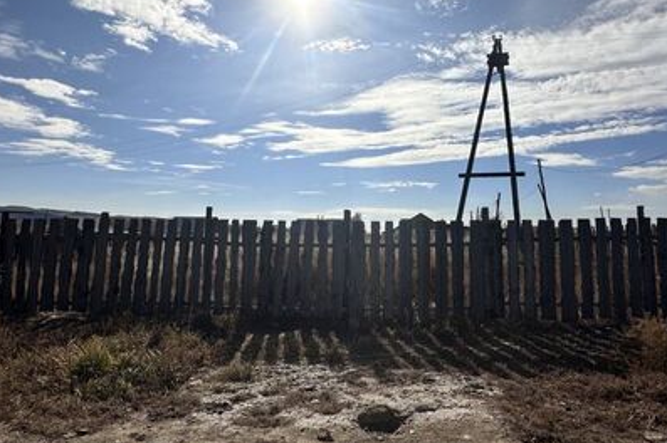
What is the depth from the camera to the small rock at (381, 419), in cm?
387.3
